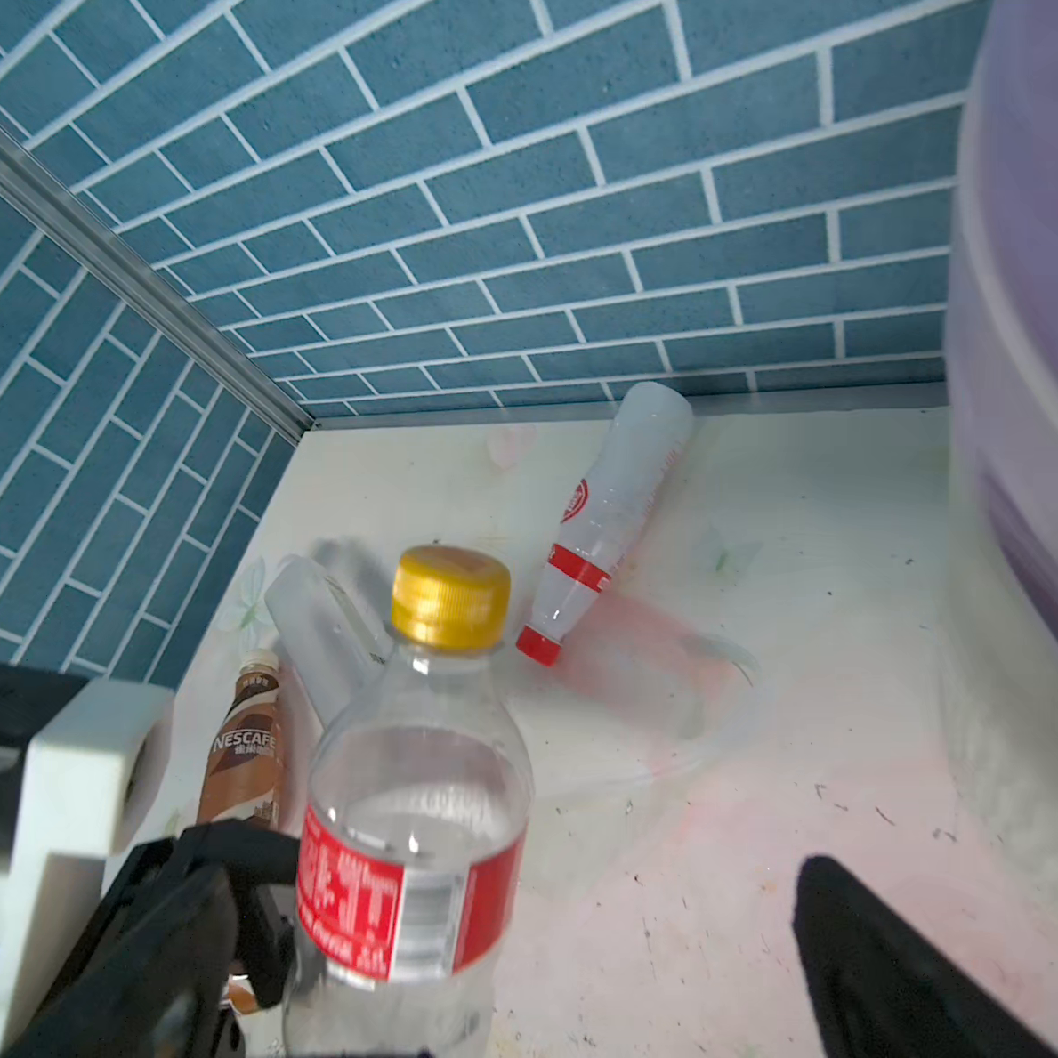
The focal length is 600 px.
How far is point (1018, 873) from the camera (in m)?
0.28
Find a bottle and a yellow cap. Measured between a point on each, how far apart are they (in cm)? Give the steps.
Bottle: pixel (430, 900), depth ≈ 14.7 cm
Yellow cap: pixel (471, 574), depth ≈ 15.9 cm
Gap across the image ≈ 7.4 cm
Depth gap = 15.9 - 14.7 = 1.2 cm
Total distance = sqrt(gap across the image^2 + depth gap^2) = sqrt(7.4^2 + 1.2^2) = 7.5 cm
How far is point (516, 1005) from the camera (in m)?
0.36
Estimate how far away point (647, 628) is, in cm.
42.5
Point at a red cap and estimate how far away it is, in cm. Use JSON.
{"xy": [530, 641], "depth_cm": 43.1}
